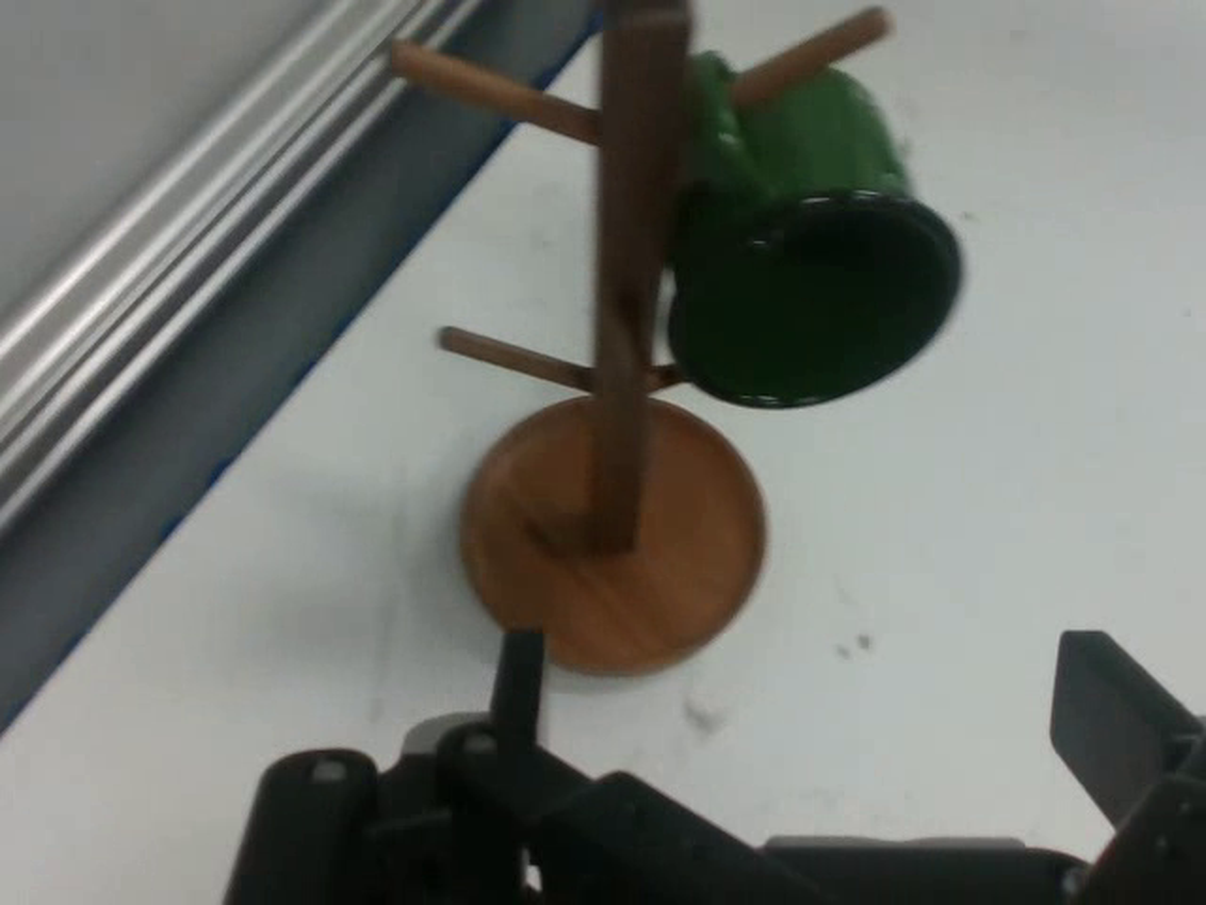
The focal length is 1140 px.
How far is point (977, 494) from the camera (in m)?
0.583
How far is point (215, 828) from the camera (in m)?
0.493
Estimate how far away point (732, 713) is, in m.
0.522
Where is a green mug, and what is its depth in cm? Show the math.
Location: (814, 272)
Edge pixels: (677, 224), (960, 256)
Apparent span = √((960 − 677)² + (256 − 224)²) = 285 px
Actual span ≈ 8.4 cm
Depth = focal length × actual span ÷ apparent span = 1140 × 8.4 ÷ 285 = 33.6 cm
